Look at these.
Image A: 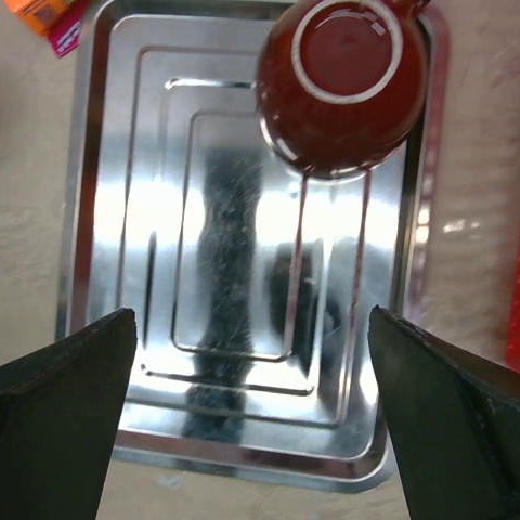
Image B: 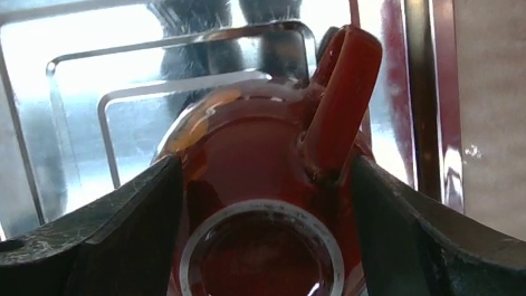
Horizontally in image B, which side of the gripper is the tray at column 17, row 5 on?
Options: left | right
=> left
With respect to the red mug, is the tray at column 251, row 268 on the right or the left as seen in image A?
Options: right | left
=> left
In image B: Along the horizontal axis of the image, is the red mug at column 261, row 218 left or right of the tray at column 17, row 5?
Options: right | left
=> right
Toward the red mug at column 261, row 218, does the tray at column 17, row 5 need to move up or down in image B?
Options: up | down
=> down
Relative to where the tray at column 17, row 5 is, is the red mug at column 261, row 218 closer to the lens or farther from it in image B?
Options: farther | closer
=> closer
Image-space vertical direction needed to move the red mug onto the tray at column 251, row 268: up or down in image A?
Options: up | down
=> down
